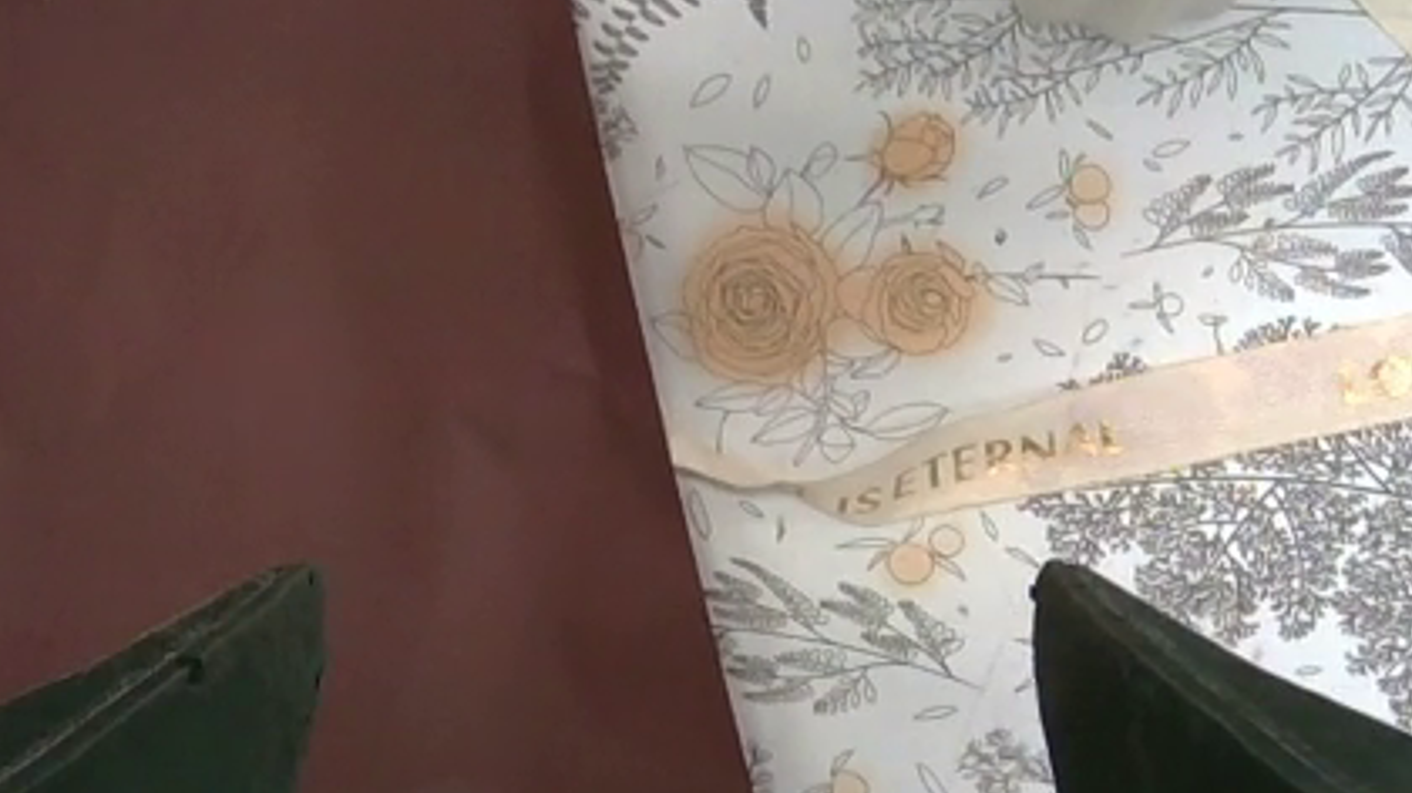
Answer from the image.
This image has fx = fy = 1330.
To grasp the flower at (758, 307), the gripper must open about 1.5 inches.
The camera depth at the flower at (758, 307) is 13.5 inches.
